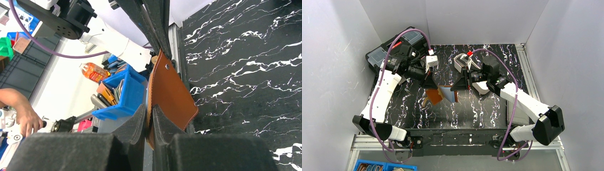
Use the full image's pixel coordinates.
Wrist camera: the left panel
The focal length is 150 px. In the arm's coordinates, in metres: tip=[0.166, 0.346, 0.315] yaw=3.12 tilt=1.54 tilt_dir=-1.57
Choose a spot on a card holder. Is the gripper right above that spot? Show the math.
Card holder: pixel (171, 92)
Going straight down, the gripper lands at: (239, 159)
Offset right in the picture ≈ 0.008 m (measured in the arm's xy plane; from this camera angle, the point appears left of the landing spot)
Offset up in the picture ≈ 0.030 m
Picture right, in the arm's axes = (cos(yaw), sin(yaw)) = (cos(3.12), sin(3.12)) = (-1.000, 0.022)
Picture up, in the arm's axes = (-sin(yaw), cos(yaw)) = (-0.022, -1.000)
Move = offset right · picture right + offset up · picture up = 0.008 · (-1.000, 0.022) + 0.030 · (-0.022, -1.000) = (-0.009, -0.030) m
Target = tip + move = (0.166, 0.346) + (-0.009, -0.030) = (0.157, 0.316) m
Distance to move = √((-0.009)² + (-0.030)²) = 0.031 m
Lined up (within 0.02 m)? 0.031 ≥ 0.02, so no
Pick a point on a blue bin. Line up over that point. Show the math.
Blue bin: pixel (124, 93)
Going straight down, the gripper lands at: (239, 159)
Offset right in the picture ≈ -0.287 m
Offset up in the picture ≈ 0.253 m
Picture right, in the arm's axes = (cos(yaw), sin(yaw)) = (cos(3.12), sin(3.12)) = (-1.000, 0.022)
Picture up, in the arm's axes = (-sin(yaw), cos(yaw)) = (-0.022, -1.000)
Move = offset right · picture right + offset up · picture up = -0.287 · (-1.000, 0.022) + 0.253 · (-0.022, -1.000) = (0.281, -0.259) m
Target = tip + move = (0.166, 0.346) + (0.281, -0.259) = (0.447, 0.087) m
Distance to move = √(0.281² + (-0.259)²) = 0.382 m
Lined up already (within 0.02 m)? 0.382 ≥ 0.02, so no
